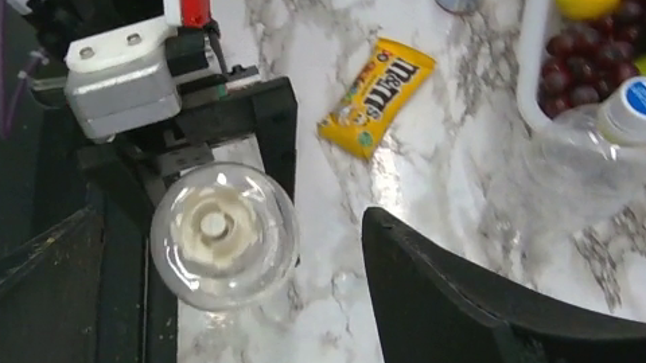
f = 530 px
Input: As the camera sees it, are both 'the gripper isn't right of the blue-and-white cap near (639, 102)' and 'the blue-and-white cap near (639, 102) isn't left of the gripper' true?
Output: yes
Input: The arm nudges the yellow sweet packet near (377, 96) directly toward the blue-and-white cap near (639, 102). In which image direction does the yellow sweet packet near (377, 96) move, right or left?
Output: right
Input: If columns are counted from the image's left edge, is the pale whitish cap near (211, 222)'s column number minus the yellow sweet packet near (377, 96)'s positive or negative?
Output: negative
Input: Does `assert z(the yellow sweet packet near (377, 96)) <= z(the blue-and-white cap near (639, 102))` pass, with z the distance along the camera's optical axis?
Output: no
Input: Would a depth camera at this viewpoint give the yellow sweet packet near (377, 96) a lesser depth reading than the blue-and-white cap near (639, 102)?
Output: no
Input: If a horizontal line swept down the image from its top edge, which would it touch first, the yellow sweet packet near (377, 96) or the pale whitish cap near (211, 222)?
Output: the yellow sweet packet
